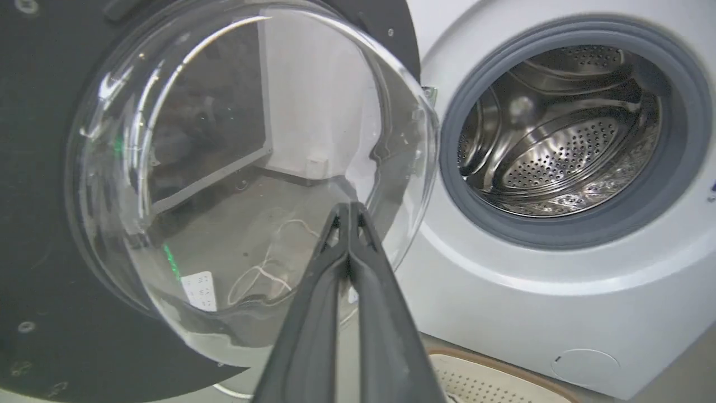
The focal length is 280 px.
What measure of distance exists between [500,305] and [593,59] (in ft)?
1.772

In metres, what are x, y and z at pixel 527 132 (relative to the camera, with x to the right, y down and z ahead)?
(0.438, -0.159, 0.679)

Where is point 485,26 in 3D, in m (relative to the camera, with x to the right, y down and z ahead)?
(0.172, -0.222, 0.350)

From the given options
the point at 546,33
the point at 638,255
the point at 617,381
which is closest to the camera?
the point at 546,33

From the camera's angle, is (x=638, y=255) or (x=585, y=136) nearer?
(x=638, y=255)

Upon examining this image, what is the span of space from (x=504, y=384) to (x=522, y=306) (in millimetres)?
132

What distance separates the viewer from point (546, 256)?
1.467ft

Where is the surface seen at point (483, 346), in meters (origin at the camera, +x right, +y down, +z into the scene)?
(0.271, 0.318, 0.562)

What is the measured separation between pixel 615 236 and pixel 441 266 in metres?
0.270

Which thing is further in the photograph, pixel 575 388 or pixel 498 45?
pixel 575 388

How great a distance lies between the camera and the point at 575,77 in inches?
22.39

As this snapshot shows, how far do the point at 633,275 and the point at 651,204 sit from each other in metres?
0.121

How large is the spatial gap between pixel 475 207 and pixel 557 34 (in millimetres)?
264

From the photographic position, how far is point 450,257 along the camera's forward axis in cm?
49.8

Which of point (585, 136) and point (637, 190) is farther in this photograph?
point (585, 136)

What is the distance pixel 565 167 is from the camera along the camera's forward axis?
2.142 feet

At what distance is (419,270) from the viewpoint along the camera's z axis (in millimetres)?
534

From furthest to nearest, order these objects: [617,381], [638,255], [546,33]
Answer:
[617,381]
[638,255]
[546,33]

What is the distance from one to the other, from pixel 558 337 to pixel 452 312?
191 mm

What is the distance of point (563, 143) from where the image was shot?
2.108 feet

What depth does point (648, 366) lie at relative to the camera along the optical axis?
446mm

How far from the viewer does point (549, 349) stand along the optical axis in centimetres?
50.5

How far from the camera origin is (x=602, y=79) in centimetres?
55.1
